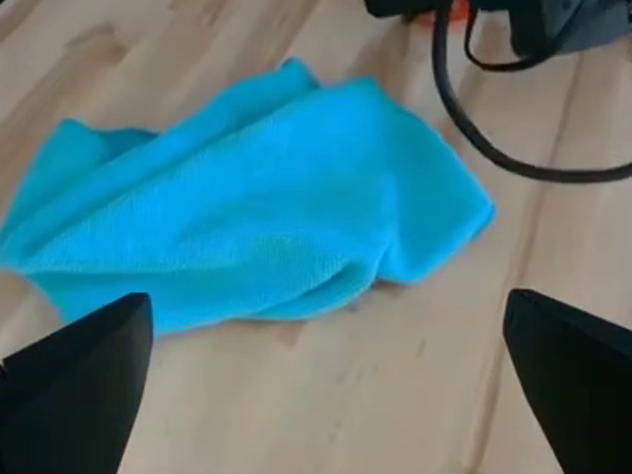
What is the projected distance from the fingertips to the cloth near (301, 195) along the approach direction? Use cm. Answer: Approx. 15.8 centimeters
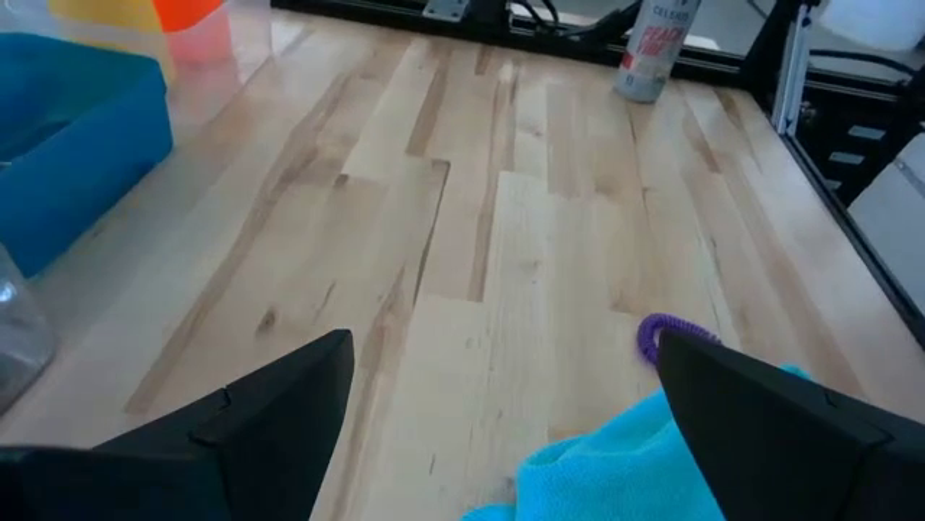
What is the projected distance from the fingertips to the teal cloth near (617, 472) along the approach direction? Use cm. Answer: Approx. 5.6 centimeters
